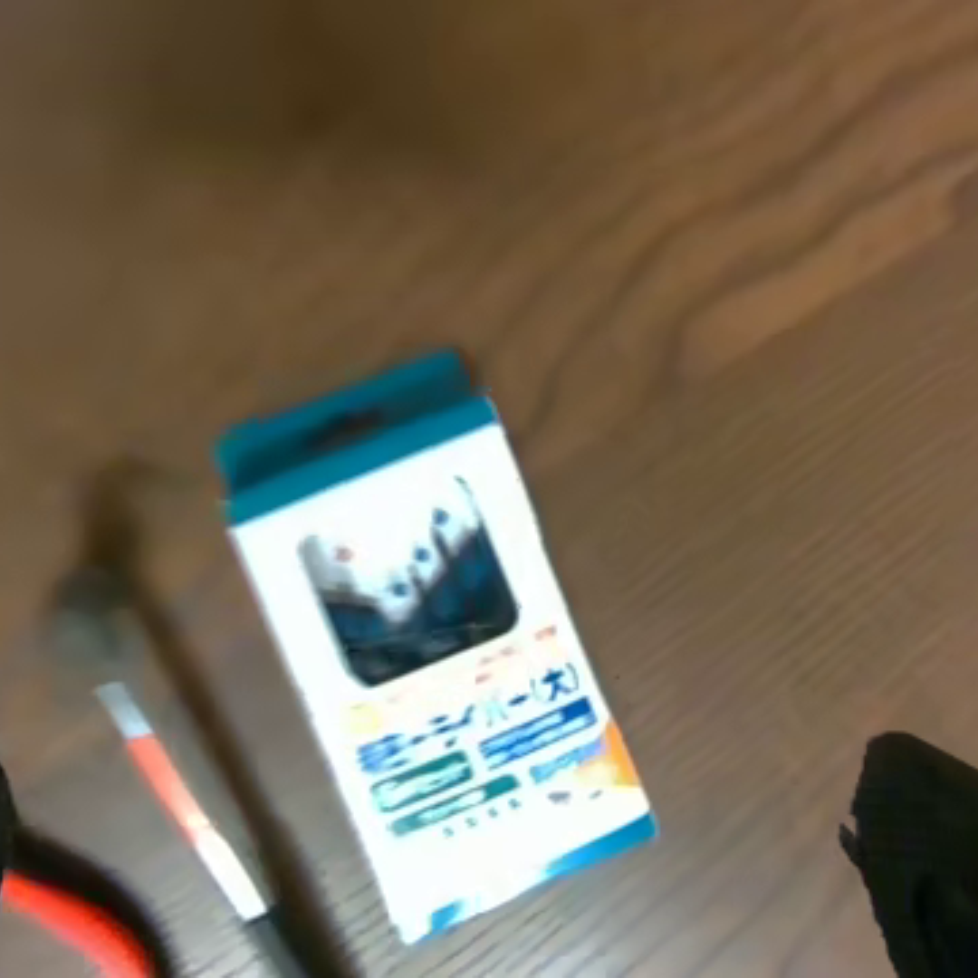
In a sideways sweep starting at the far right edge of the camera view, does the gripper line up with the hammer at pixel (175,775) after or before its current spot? after
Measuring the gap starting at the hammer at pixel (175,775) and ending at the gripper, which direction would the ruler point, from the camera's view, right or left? right
